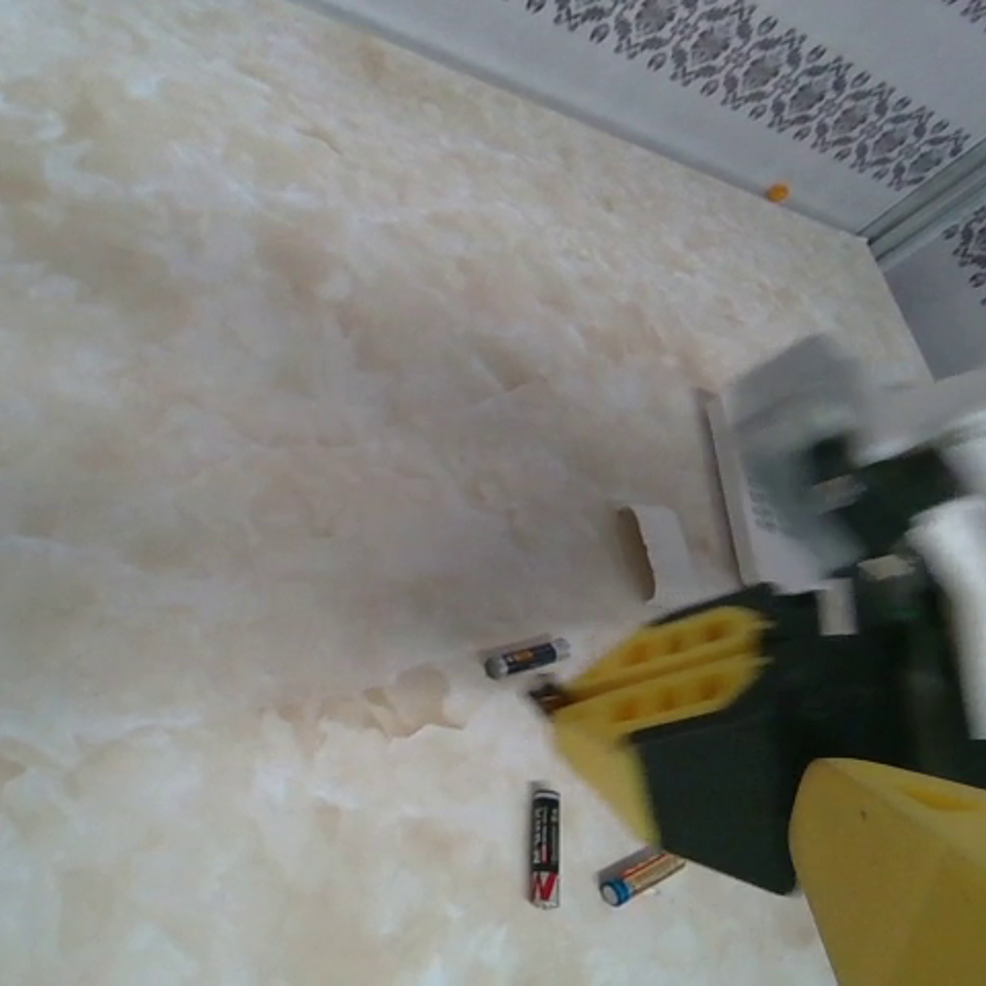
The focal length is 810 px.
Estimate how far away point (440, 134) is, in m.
0.506
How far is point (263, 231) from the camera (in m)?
0.395
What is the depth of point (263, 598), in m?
0.310
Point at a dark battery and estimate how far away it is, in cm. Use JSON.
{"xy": [547, 800], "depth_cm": 32.4}
